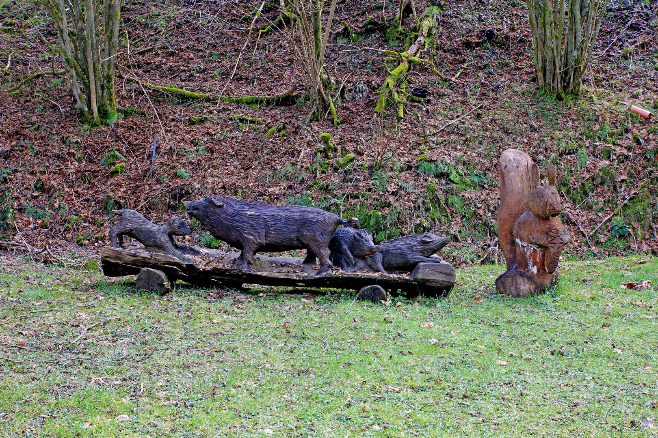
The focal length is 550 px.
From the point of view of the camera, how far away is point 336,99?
1388 cm

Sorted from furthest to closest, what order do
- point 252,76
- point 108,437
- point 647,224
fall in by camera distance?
point 252,76 → point 647,224 → point 108,437

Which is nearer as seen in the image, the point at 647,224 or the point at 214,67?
the point at 647,224

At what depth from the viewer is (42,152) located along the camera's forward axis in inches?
514

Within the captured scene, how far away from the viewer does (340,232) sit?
25.7 feet

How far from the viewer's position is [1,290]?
7.84 meters

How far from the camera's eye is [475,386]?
4785 mm

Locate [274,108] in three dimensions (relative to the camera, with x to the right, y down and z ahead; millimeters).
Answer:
(-1403, -2864, 14250)

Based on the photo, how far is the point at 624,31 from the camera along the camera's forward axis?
49.6 feet

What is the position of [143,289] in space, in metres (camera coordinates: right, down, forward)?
(-2.53, 0.97, 7.51)

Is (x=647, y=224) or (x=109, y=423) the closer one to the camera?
(x=109, y=423)

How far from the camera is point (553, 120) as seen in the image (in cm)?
1257

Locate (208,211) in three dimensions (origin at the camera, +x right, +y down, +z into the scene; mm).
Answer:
(-1691, -111, 7707)

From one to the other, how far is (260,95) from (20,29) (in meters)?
9.01

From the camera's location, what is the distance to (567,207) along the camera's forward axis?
11156mm

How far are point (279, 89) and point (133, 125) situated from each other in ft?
12.7

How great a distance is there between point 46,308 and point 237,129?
302 inches

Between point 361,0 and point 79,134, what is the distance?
9.47 metres

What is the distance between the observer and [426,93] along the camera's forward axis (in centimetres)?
1381

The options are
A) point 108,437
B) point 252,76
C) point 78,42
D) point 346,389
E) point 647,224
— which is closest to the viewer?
point 108,437

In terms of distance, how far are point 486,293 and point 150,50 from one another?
13.3 meters

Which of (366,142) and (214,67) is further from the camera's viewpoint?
(214,67)

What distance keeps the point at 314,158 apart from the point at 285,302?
17.8 ft
